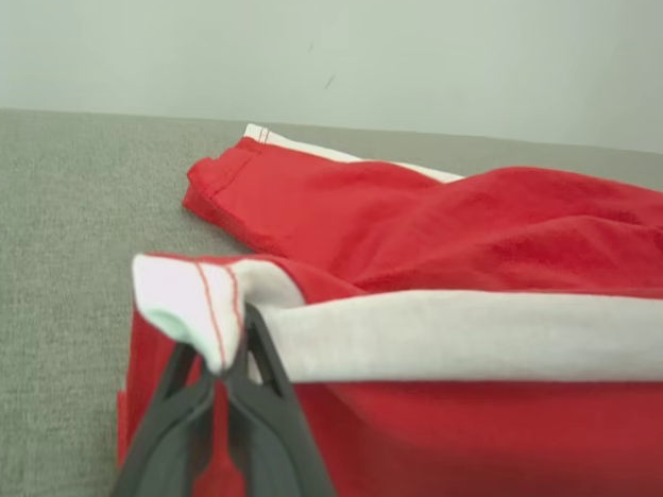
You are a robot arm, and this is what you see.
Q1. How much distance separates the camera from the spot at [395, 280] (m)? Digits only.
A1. 0.223

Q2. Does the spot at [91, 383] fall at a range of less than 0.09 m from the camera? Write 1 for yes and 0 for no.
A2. 0

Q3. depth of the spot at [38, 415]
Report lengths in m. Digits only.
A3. 0.146

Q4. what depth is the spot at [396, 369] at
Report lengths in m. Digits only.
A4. 0.115

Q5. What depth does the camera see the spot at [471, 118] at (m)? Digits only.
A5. 0.736

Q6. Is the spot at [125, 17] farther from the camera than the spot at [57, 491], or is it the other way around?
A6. spot at [125, 17]

